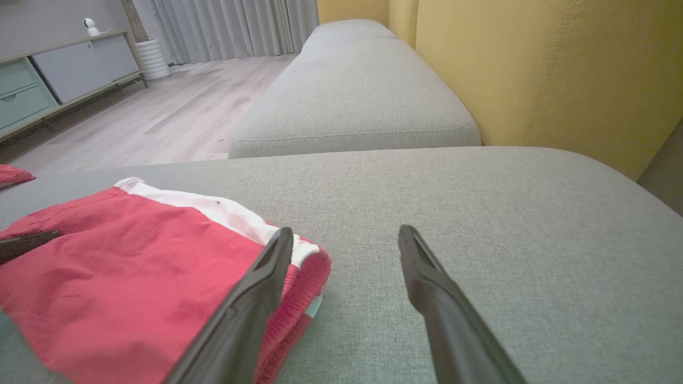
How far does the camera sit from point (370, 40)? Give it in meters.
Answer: It's 1.221 m away.
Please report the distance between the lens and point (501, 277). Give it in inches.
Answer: It's about 7.9 in away.
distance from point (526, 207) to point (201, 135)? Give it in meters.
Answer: About 1.605 m, straight-line.
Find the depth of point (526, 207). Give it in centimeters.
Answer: Its depth is about 26.4 cm.
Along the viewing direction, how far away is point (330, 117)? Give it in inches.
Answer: Somewhere near 21.8 in.
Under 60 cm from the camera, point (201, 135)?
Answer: No
